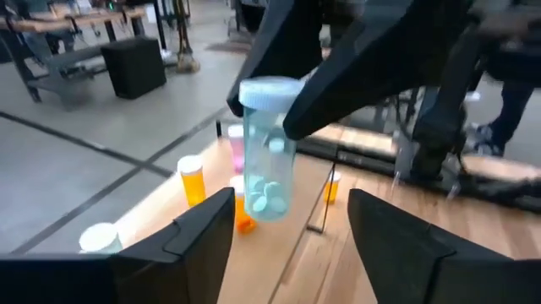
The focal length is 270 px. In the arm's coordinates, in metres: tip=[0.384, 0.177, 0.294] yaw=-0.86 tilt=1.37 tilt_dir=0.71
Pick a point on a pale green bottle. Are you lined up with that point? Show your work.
Pale green bottle: at (269, 161)
Going straight down, the gripper lands: below the image
Error right in the image ~ -0.012 m
Error up in the image ~ 0.013 m
Image right, in the arm's axes = (cos(yaw), sin(yaw)) = (cos(-0.86), sin(-0.86)) = (0.652, -0.758)
Image up, in the arm's axes = (-sin(yaw), cos(yaw)) = (0.758, 0.652)
Move = error right * image right + error up * image up = -0.012 * (0.652, -0.758) + 0.013 * (0.758, 0.652) = (0.002, 0.018) m
New position = tip + move = (0.384, 0.177) + (0.002, 0.018) = (0.386, 0.195) m
Length of the move = sqrt(0.002**2 + 0.018**2) = 0.018 m
Lined up (within 0.02 m)? 0.018 < 0.02, so yes
